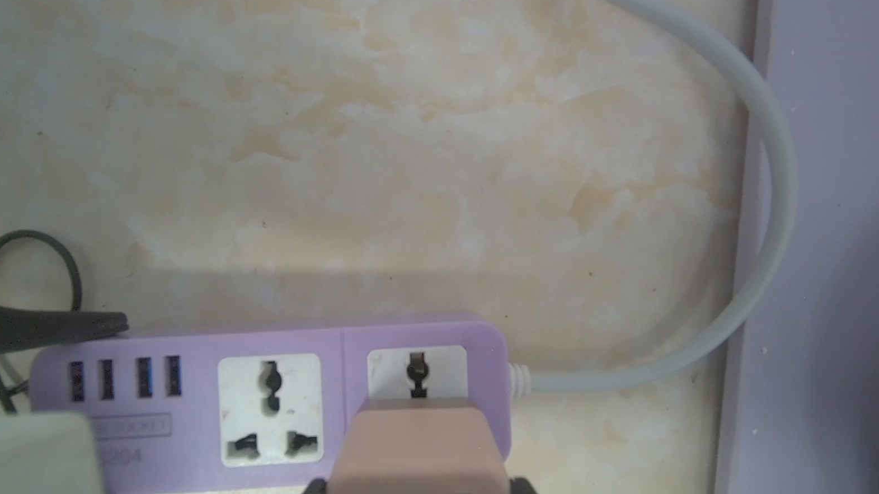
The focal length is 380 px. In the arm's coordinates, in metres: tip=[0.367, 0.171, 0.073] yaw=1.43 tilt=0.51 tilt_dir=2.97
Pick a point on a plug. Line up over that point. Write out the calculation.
Plug: at (416, 452)
Going straight down, the gripper lands at: (420, 472)
Offset right in the picture ~ -0.001 m
Offset up in the picture ~ 0.009 m
Picture right, in the arm's axes = (cos(yaw), sin(yaw)) = (cos(1.43), sin(1.43)) = (0.140, 0.990)
Picture up, in the arm's axes = (-sin(yaw), cos(yaw)) = (-0.990, 0.140)
Move = offset right * picture right + offset up * picture up = -0.001 * (0.140, 0.990) + 0.009 * (-0.990, 0.140) = (-0.009, 0.000) m
Goal = tip + move = (0.367, 0.171) + (-0.009, 0.000) = (0.358, 0.171) m
Distance to move = sqrt((-0.009)**2 + 0.000**2) = 0.009 m
Lined up to begin with (within 0.02 m)? 0.009 < 0.02, so yes
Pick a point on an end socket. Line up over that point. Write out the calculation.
End socket: at (417, 371)
Going straight down, the gripper lands at: (420, 472)
Offset right in the picture ~ -0.001 m
Offset up in the picture ~ 0.017 m
Picture right, in the arm's axes = (cos(yaw), sin(yaw)) = (cos(1.43), sin(1.43)) = (0.140, 0.990)
Picture up, in the arm's axes = (-sin(yaw), cos(yaw)) = (-0.990, 0.140)
Move = offset right * picture right + offset up * picture up = -0.001 * (0.140, 0.990) + 0.017 * (-0.990, 0.140) = (-0.017, 0.001) m
Goal = tip + move = (0.367, 0.171) + (-0.017, 0.001) = (0.350, 0.172) m
Distance to move = sqrt((-0.017)**2 + 0.001**2) = 0.017 m
Lined up to begin with (within 0.02 m)? 0.017 < 0.02, so yes
